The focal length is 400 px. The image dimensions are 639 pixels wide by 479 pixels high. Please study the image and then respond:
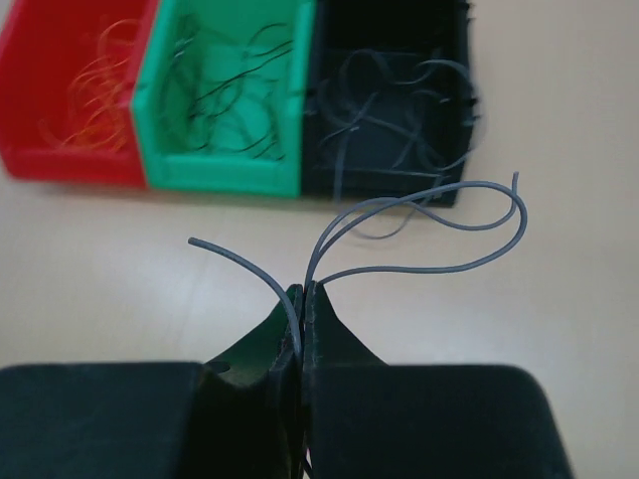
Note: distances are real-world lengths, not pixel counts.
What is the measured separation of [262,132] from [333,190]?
0.329 ft

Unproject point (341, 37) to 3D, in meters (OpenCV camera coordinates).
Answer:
(0.021, -0.190, 0.374)

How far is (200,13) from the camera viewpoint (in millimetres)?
359

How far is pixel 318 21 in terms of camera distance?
307mm

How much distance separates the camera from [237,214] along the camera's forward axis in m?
0.34

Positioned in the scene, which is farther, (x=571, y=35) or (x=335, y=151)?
(x=571, y=35)

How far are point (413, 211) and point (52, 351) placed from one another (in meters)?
0.31

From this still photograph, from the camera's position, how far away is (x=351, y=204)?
0.33 m

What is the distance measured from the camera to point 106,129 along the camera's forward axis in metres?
0.36

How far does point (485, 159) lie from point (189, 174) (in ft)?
0.82

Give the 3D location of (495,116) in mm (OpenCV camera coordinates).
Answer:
(161, -113, 361)

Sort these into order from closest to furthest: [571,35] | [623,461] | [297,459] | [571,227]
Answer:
[297,459]
[623,461]
[571,227]
[571,35]

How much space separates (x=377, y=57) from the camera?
38.0cm

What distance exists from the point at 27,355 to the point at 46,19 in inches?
11.20

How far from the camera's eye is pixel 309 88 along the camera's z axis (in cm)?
28.5

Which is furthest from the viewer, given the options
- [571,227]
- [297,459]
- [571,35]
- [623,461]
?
[571,35]

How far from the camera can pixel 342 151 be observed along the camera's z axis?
1.103ft

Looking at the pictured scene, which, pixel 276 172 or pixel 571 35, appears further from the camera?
pixel 571 35

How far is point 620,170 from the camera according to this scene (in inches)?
13.39

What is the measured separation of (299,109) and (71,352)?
0.25 m

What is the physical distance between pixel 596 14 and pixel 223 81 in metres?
0.38

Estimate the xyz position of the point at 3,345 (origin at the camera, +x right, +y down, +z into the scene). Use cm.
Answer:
(-24.7, 8.3, 30.7)

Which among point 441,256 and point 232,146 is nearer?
point 441,256
